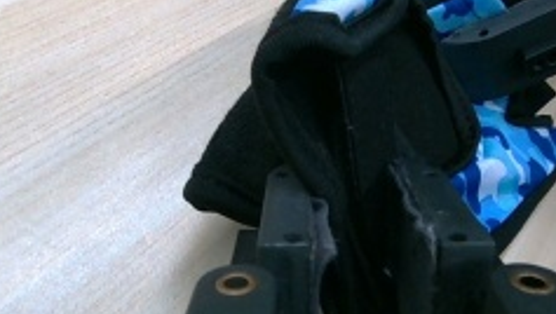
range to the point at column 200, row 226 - 5.4 inches.
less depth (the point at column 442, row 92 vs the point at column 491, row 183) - The point at column 442, row 92.
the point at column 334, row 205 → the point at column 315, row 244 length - 0.4 inches.
